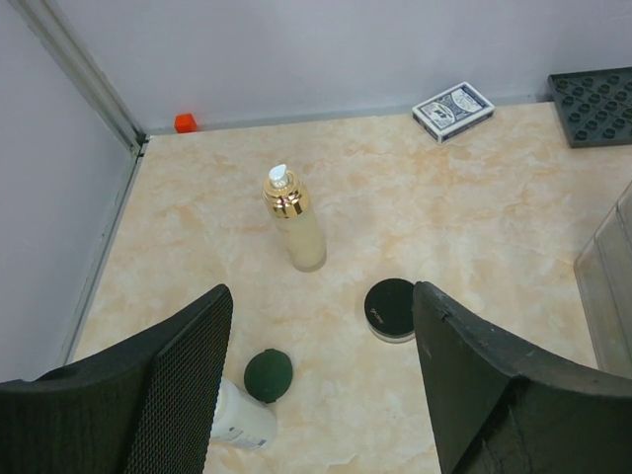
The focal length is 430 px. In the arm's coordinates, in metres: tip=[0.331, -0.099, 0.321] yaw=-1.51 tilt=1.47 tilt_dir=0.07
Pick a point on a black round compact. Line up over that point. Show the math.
Black round compact: pixel (389, 300)
Going straight down, the gripper lands at: (369, 440)
Error right in the picture: about 0.031 m
Error up in the picture: about 0.126 m
Picture right, in the arm's axes = (cos(yaw), sin(yaw)) = (cos(-1.51), sin(-1.51)) = (0.061, -0.998)
Picture up, in the arm's axes = (-sin(yaw), cos(yaw)) = (0.998, 0.061)
Move = error right * picture right + error up * picture up = 0.031 * (0.061, -0.998) + 0.126 * (0.998, 0.061) = (0.128, -0.023) m
New position = tip + move = (0.331, -0.099) + (0.128, -0.023) = (0.459, -0.122) m
Distance to move = sqrt(0.128^2 + (-0.023)^2) = 0.130 m
Already lined up (within 0.02 m)? 0.130 >= 0.02, so no
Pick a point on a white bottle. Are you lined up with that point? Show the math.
White bottle: pixel (243, 429)
Going straight down, the gripper lands at: (369, 440)
Error right in the picture: about -0.094 m
Error up in the picture: about -0.003 m
Picture right, in the arm's axes = (cos(yaw), sin(yaw)) = (cos(-1.51), sin(-1.51)) = (0.061, -0.998)
Picture up, in the arm's axes = (-sin(yaw), cos(yaw)) = (0.998, 0.061)
Move = error right * picture right + error up * picture up = -0.094 * (0.061, -0.998) + (-0.003) * (0.998, 0.061) = (-0.009, 0.094) m
New position = tip + move = (0.331, -0.099) + (-0.009, 0.094) = (0.322, -0.005) m
Distance to move = sqrt((-0.009)^2 + 0.094^2) = 0.094 m
Lined up (within 0.02 m)? 0.094 >= 0.02, so no
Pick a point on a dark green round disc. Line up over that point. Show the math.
Dark green round disc: pixel (267, 379)
Going straight down, the gripper lands at: (369, 440)
Error right in the picture: about -0.100 m
Error up in the picture: about 0.058 m
Picture right, in the arm's axes = (cos(yaw), sin(yaw)) = (cos(-1.51), sin(-1.51)) = (0.061, -0.998)
Picture up, in the arm's axes = (-sin(yaw), cos(yaw)) = (0.998, 0.061)
Move = error right * picture right + error up * picture up = -0.100 * (0.061, -0.998) + 0.058 * (0.998, 0.061) = (0.052, 0.103) m
New position = tip + move = (0.331, -0.099) + (0.052, 0.103) = (0.383, 0.004) m
Distance to move = sqrt(0.052^2 + 0.103^2) = 0.115 m
Already lined up (within 0.02 m)? 0.115 >= 0.02, so no
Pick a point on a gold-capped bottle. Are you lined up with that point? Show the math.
Gold-capped bottle: pixel (287, 197)
Going straight down, the gripper lands at: (369, 440)
Error right in the picture: about -0.056 m
Error up in the picture: about 0.185 m
Picture right, in the arm's axes = (cos(yaw), sin(yaw)) = (cos(-1.51), sin(-1.51)) = (0.061, -0.998)
Picture up, in the arm's axes = (-sin(yaw), cos(yaw)) = (0.998, 0.061)
Move = error right * picture right + error up * picture up = -0.056 * (0.061, -0.998) + 0.185 * (0.998, 0.061) = (0.181, 0.067) m
New position = tip + move = (0.331, -0.099) + (0.181, 0.067) = (0.512, -0.032) m
Distance to move = sqrt(0.181^2 + 0.067^2) = 0.193 m
Lined up (within 0.02 m)? 0.193 >= 0.02, so no
